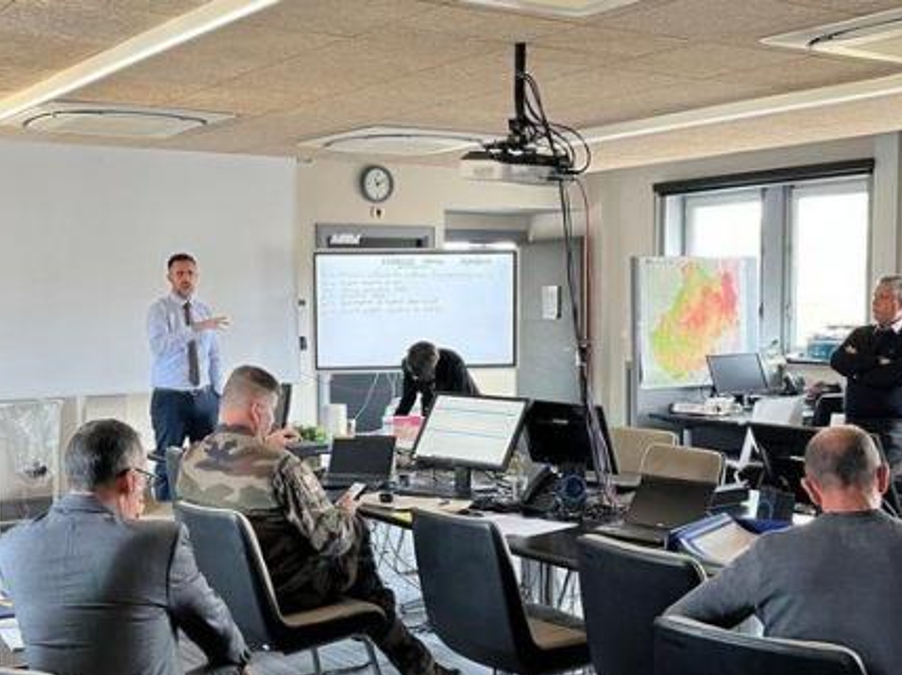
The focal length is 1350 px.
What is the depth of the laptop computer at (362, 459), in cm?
599.6
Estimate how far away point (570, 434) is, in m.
5.309
